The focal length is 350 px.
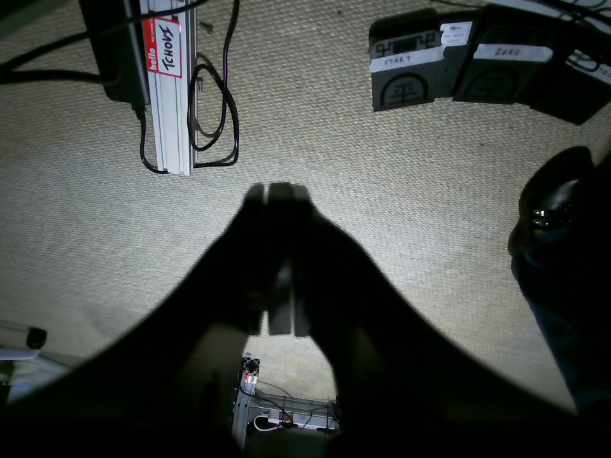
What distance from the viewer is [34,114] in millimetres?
627

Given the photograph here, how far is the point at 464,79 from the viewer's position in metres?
0.512

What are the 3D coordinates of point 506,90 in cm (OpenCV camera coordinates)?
(29.2, -20.2, 52.2)

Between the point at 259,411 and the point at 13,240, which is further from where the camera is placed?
the point at 259,411

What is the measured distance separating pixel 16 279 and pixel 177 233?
2.018 feet

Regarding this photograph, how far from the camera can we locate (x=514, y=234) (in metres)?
0.774

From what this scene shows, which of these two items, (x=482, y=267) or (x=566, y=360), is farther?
(x=482, y=267)

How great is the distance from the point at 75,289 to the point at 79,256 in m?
0.187

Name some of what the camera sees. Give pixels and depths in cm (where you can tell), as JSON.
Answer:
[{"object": "looped black cable", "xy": [213, 107]}, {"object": "dark shoe", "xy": [556, 203], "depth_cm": 64.4}]

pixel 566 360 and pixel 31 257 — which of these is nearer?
pixel 566 360

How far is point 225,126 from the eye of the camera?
0.622 metres

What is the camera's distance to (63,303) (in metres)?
1.100

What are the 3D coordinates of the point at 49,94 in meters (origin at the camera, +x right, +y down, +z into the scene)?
(-0.458, -0.241, 0.596)

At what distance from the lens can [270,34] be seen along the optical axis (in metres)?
0.507

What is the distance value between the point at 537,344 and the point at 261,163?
1051mm

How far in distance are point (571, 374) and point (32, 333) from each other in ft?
5.320

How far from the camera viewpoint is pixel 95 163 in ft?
2.296

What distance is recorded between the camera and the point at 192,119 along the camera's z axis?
22.84 inches
